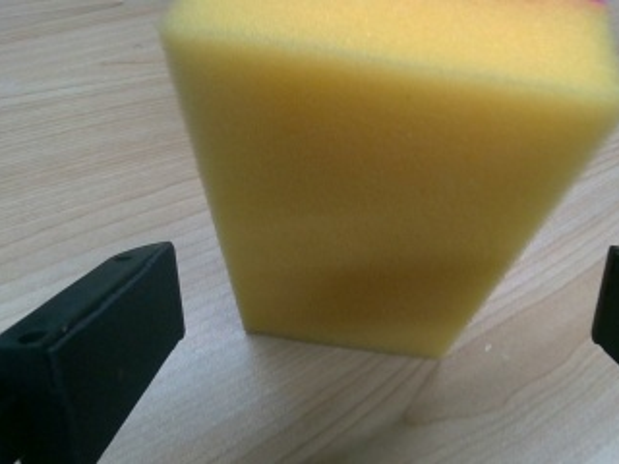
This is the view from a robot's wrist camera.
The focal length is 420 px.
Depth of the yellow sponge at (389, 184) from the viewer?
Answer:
7.8 cm
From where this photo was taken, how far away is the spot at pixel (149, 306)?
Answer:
8.0 cm
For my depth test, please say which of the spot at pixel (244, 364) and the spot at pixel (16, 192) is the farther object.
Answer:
the spot at pixel (16, 192)
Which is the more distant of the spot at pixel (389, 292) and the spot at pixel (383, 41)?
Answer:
the spot at pixel (389, 292)
